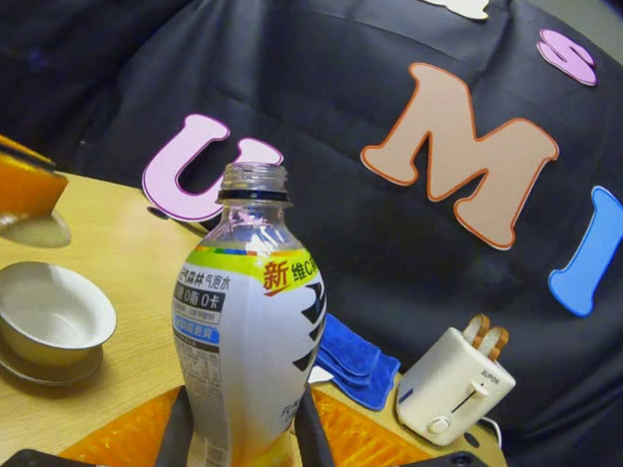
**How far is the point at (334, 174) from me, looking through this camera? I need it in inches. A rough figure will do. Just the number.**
27

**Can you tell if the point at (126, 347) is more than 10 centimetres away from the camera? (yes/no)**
Yes

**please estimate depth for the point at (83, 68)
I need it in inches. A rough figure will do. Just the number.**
24

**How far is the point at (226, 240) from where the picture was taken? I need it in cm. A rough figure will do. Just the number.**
10

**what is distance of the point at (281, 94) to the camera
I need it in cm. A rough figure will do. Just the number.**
72

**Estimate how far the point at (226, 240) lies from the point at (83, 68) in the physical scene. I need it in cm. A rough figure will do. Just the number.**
93

